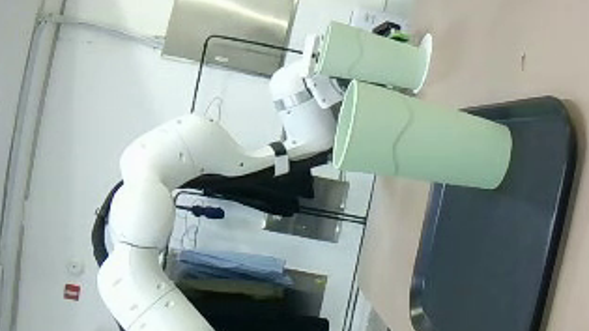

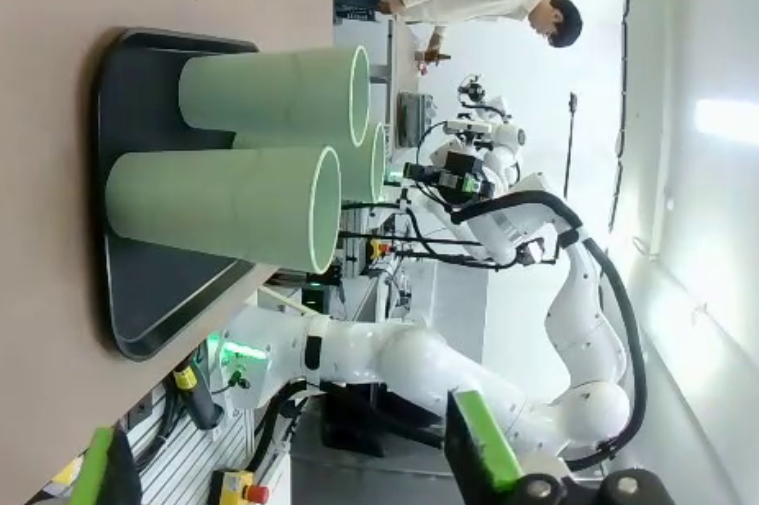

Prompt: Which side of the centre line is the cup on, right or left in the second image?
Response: left

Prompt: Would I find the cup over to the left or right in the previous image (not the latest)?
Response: right

